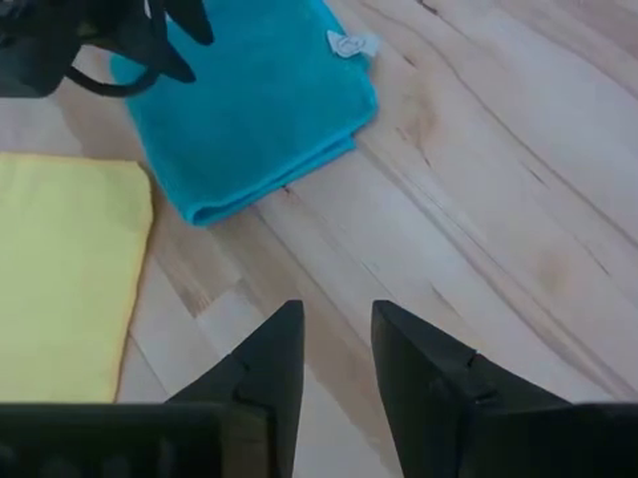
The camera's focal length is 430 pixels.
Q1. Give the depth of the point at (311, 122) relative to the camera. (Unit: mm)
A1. 287 mm

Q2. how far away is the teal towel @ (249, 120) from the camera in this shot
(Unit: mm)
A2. 295 mm

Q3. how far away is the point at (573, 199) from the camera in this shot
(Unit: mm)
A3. 250 mm

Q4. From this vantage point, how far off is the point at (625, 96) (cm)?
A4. 25.6 cm

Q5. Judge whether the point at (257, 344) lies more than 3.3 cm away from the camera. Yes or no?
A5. Yes

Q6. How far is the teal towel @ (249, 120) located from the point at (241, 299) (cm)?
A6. 12.2 cm

